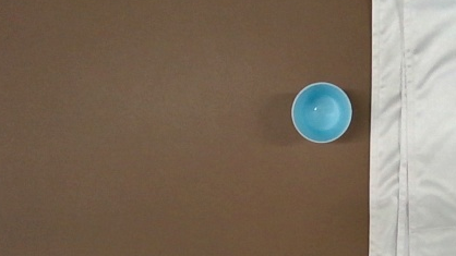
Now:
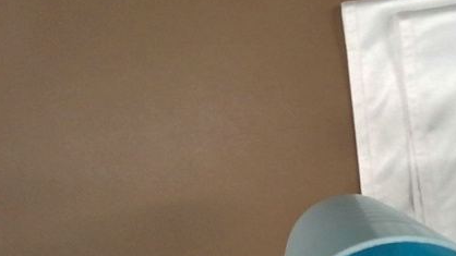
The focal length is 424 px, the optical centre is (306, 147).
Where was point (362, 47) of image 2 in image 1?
[381, 0]
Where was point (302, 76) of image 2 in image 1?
[344, 14]
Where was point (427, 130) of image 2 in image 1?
[413, 52]
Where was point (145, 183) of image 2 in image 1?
[245, 69]
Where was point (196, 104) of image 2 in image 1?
[280, 24]
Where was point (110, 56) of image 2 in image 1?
out of view
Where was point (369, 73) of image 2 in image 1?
[383, 16]
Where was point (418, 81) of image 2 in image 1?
[411, 23]
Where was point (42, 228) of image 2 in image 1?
[180, 90]
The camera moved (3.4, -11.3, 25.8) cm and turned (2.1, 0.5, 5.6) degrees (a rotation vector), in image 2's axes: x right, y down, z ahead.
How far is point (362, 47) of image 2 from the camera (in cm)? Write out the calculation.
In image 1: (381, 0)
Lens distortion: small
With the camera's turn undone = (381, 0) rotated by (-2.1, -0.5, -5.6) degrees = (363, 11)
Parallax in y = 11 − 47 = -36 px
Pixels from centre = 11 − 147 = -136 px
Depth = (focal length × move down − pixels from centre × move ahead) / parallax = (424 × (-11.3) − (-136) × 25.8) / (-36) = (-4791.2 − (-3508.8)) / (-36) = -1282.4 / (-36) = 35.6 cm
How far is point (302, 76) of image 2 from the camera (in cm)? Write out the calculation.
In image 1: (344, 14)
Lens distortion: small
With the camera's turn undone = (344, 14) rotated by (-2.1, -0.5, -5.6) degrees = (328, 28)
Parallax in y = 28 − 76 = -48 px
Pixels from centre = 28 − 147 = -119 px
Depth = (focal length × move down − pixels from centre × move ahead) / parallax = (424 × (-11.3) − (-119) × 25.8) / (-48) = (-4791.2 − (-3070.2)) / (-48) = -1721 / (-48) = 35.9 cm
